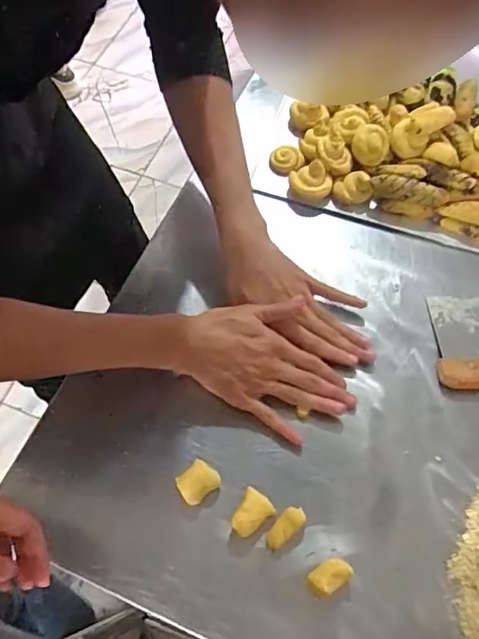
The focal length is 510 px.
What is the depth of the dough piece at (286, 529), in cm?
47.1
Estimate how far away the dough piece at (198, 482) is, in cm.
48.4
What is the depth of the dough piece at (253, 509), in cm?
47.3
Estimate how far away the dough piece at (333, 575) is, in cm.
45.2
